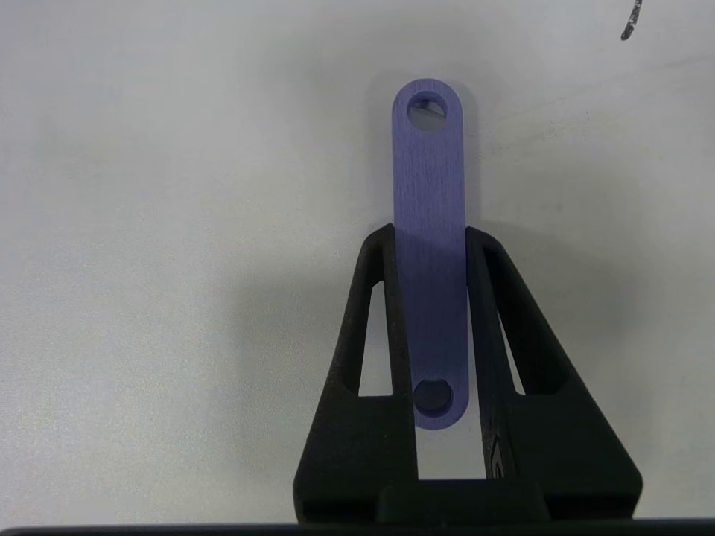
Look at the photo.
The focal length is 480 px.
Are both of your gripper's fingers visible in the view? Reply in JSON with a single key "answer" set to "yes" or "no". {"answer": "yes"}
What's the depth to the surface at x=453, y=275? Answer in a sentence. I'd say 0.113 meters.
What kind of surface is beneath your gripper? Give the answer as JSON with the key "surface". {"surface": "a smooth, whitish-grey flat surface with a few faint marks"}
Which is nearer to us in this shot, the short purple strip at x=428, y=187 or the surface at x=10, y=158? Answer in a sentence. The short purple strip at x=428, y=187 is closer.
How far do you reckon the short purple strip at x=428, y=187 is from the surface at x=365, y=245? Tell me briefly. 0.021 meters
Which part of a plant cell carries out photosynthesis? The chloroplast
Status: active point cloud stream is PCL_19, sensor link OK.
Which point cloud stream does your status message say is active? The active point cloud stream is PCL_19.
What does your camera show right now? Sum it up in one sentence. My black gripper fingers are on either side of a flat purple strip with rounded ends and a hole at each end, above a pale, plain surface.
